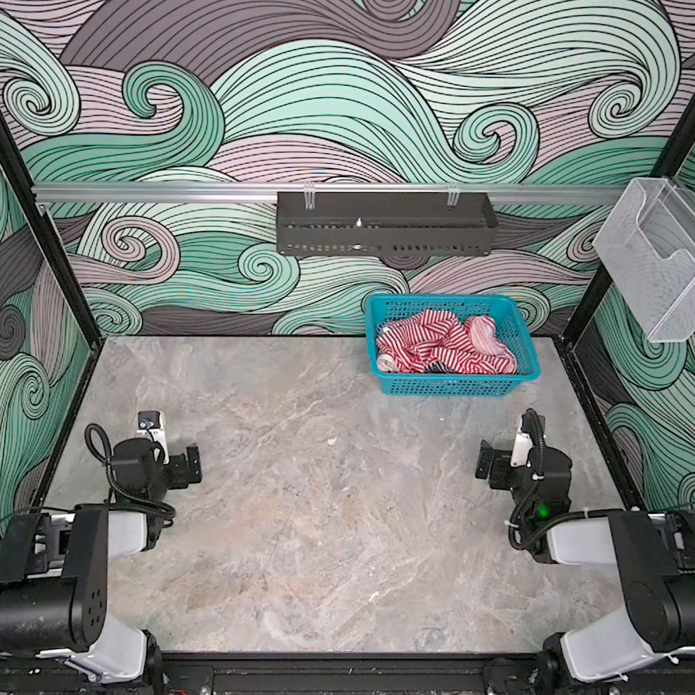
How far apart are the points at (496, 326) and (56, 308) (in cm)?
99.8
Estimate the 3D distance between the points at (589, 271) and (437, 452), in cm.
55.2
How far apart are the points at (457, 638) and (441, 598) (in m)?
0.06
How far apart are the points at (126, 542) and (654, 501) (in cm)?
97.3
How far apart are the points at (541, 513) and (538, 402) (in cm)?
43.1
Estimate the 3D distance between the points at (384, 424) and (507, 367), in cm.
30.0
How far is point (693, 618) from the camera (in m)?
0.45
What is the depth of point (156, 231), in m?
1.06
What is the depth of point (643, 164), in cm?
94.3
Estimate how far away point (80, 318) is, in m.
1.19
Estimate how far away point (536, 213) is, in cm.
102.5
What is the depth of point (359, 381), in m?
1.15
